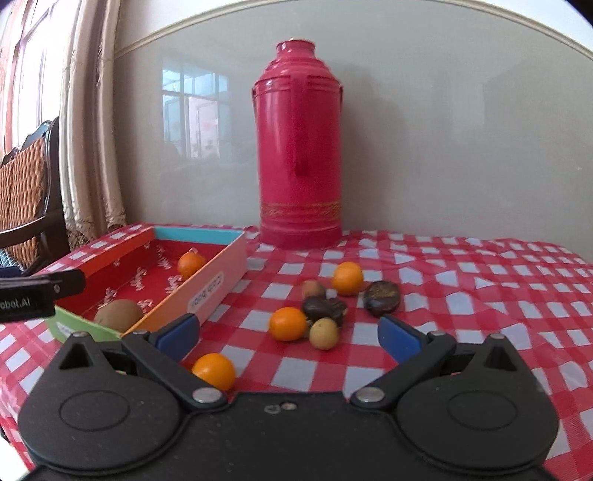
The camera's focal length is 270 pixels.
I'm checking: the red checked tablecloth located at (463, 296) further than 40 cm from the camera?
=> No.
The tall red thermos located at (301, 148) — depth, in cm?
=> Around 37.4 cm.
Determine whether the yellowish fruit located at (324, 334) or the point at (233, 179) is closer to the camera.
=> The yellowish fruit located at (324, 334).
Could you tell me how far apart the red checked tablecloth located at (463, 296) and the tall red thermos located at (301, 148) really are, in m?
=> Around 0.293 m.
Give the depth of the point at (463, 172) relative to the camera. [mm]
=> Around 464 mm.
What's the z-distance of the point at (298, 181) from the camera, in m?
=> Around 0.414 m.
